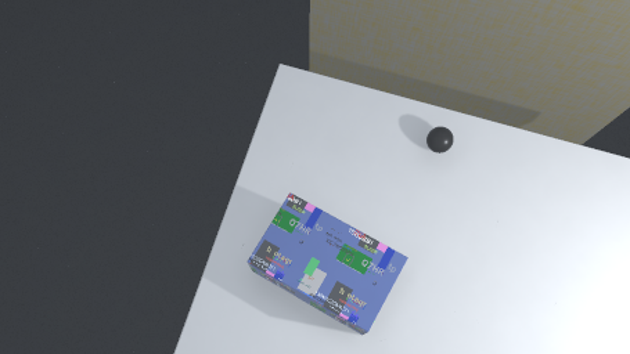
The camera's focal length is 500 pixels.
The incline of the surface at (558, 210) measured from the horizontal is 0°.
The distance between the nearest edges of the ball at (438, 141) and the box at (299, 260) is 18.1 centimetres.
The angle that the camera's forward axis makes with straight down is 21°.
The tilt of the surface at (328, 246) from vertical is 90°.
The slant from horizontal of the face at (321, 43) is 90°.
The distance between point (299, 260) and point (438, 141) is 27.9 centimetres.
